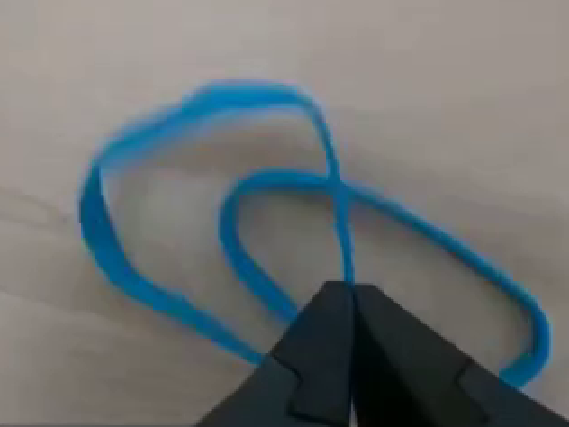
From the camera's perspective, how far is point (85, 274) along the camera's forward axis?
127 mm

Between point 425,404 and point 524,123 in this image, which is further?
point 524,123

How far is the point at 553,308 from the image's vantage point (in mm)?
126

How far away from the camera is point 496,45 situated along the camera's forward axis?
123 millimetres

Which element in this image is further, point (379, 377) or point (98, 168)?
point (98, 168)

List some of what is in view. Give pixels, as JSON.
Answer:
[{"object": "blue rubber band", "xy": [260, 220]}]

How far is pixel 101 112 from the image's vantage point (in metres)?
0.125

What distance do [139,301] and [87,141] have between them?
0.036 m

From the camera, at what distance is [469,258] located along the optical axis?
0.124 m

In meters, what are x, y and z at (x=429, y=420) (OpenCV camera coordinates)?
(0.015, 0.022, 0.062)

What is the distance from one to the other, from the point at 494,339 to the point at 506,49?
0.205 ft

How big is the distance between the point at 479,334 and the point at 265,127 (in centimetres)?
6.4

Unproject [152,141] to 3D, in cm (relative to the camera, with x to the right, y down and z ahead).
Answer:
(-2.8, -1.5, 12.6)

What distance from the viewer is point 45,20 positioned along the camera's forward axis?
0.125m

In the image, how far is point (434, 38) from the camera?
123 mm

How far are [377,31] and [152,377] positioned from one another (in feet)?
0.292

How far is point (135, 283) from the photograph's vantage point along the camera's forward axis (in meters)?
0.127
